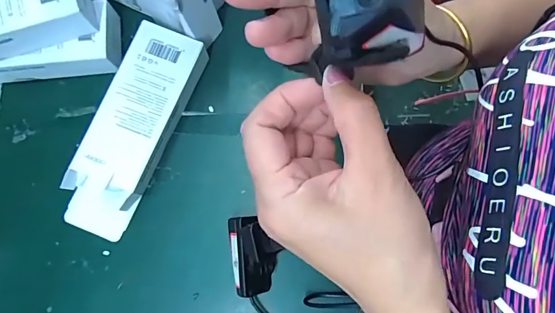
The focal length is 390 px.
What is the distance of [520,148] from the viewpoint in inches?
7.74

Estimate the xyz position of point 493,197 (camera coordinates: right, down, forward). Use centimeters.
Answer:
(11.5, 2.2, 20.3)

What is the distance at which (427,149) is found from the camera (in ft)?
1.324

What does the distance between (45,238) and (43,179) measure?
6.0cm

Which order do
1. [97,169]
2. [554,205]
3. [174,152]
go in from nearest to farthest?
[554,205]
[97,169]
[174,152]

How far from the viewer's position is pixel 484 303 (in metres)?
0.191

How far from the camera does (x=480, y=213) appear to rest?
209 mm

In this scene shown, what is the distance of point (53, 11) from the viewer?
0.362 metres

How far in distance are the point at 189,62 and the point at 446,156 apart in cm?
27.1

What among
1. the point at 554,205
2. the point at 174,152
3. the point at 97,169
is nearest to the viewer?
the point at 554,205

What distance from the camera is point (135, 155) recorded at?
376 mm

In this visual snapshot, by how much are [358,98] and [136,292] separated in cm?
31.2

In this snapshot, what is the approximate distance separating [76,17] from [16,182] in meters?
0.180

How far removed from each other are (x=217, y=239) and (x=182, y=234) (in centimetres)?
3.5

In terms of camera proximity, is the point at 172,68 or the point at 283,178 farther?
the point at 172,68

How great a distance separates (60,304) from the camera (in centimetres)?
38.8

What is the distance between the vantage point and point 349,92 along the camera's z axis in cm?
18.7

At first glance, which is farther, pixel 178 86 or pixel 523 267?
pixel 178 86

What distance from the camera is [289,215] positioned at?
0.180m

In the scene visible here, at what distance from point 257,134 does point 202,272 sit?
241 millimetres

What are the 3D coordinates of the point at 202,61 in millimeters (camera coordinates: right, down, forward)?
(-79, -102, 423)

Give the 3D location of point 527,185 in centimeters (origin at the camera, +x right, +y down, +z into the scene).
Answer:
(12.3, 1.4, 18.7)

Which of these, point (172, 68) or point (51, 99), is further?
point (51, 99)
